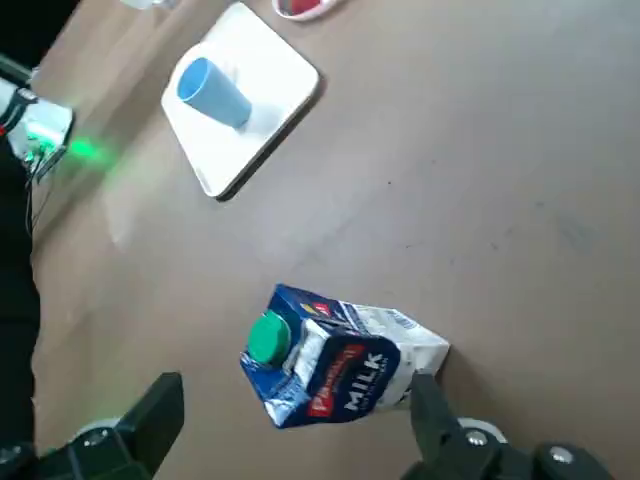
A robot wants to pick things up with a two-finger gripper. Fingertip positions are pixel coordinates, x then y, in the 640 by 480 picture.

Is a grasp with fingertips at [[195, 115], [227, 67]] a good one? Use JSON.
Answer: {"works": true}

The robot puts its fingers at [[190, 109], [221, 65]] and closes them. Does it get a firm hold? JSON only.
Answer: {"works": true}

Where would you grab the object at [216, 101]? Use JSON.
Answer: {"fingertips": [[192, 113], [224, 65]]}

